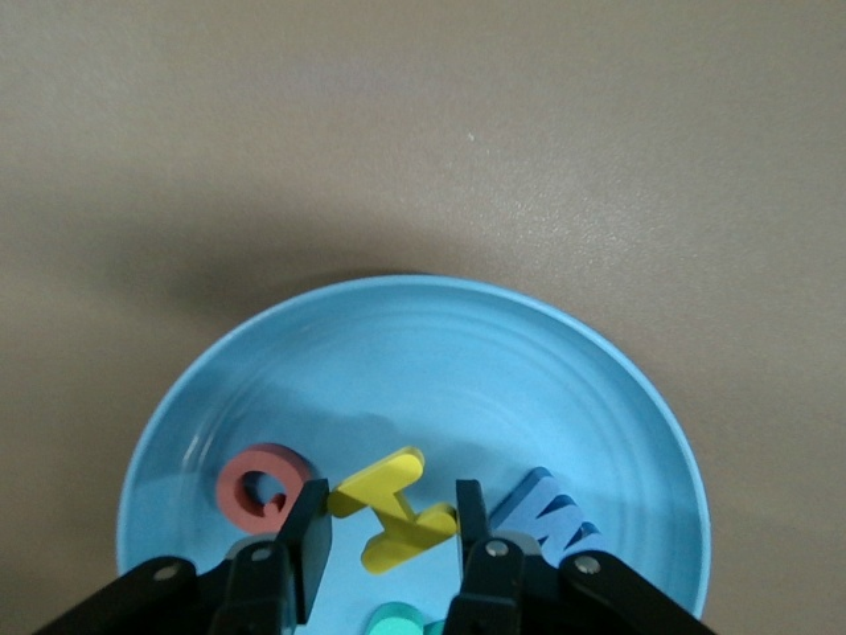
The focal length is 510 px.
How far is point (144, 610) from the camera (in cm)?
9.6
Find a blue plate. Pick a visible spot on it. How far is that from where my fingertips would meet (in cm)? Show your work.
Where the fingertips would meet: at (392, 506), depth ≈ 16.4 cm
Blue plate: at (473, 373), depth ≈ 18.0 cm
Forward = object depth − fingertip depth = 18.0 − 16.4 = 1.6 cm
Right of the fingertips ≈ 2.8 cm
Down from the fingertips ≈ -4.1 cm
Total distance = √(forward² + right² + down²) = √(1.6² + 2.8² + (-4.1)²) = 5.2 cm
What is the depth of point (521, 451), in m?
0.184
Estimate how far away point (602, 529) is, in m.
0.187
